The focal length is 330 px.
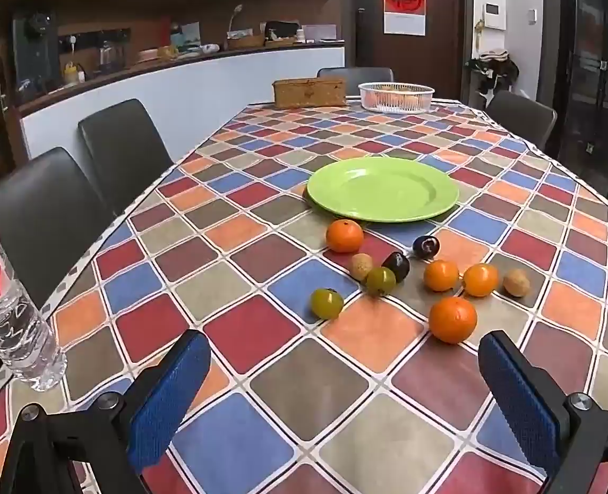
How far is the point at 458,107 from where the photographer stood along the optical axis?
106.8 cm

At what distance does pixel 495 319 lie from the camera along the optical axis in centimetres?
25.4

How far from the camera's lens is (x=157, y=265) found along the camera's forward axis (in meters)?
0.371

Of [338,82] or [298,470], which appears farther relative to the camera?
[338,82]

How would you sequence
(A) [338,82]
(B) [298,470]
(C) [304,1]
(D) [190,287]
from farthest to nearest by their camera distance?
(C) [304,1]
(A) [338,82]
(D) [190,287]
(B) [298,470]

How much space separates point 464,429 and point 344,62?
7.086ft

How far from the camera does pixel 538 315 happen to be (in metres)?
0.247

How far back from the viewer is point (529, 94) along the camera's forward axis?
1.612 m

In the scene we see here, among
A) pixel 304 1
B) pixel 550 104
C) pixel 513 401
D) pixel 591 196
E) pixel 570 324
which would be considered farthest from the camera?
pixel 304 1

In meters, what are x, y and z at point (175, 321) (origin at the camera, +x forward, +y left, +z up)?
(0.294, 0.125, -0.071)

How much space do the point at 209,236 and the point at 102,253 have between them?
0.170 meters

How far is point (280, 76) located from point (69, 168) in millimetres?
1585

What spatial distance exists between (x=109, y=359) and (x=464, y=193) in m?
0.515

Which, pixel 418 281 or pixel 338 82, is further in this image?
pixel 338 82

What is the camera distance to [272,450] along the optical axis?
18.7 centimetres

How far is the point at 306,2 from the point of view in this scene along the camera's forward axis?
183.5cm

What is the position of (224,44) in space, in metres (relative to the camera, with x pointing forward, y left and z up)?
(2.012, 0.622, 1.461)

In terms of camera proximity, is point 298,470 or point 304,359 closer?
point 298,470

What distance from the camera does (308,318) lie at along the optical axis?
11.22 inches

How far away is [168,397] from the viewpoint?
8.0 cm

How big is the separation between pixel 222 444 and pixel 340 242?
9.03 inches

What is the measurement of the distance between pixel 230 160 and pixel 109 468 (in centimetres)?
66.5

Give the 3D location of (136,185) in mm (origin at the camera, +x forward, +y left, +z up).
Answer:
(1044, 602, 213)
